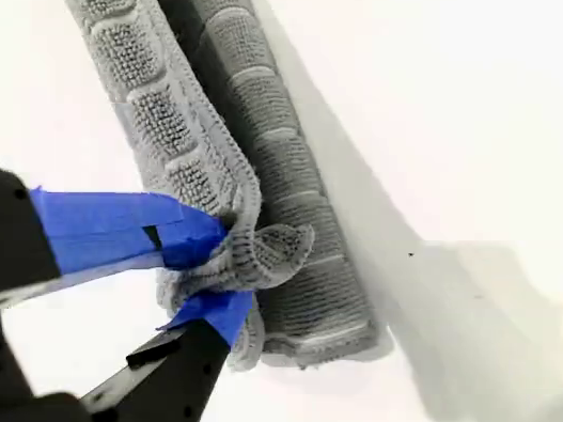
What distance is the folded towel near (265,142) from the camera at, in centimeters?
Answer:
16.4cm
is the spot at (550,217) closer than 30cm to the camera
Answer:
yes
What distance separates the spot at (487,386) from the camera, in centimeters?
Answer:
15.1cm
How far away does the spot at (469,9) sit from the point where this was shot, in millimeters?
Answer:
137mm
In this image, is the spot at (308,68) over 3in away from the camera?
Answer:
yes
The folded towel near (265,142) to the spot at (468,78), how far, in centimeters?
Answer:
6.6cm
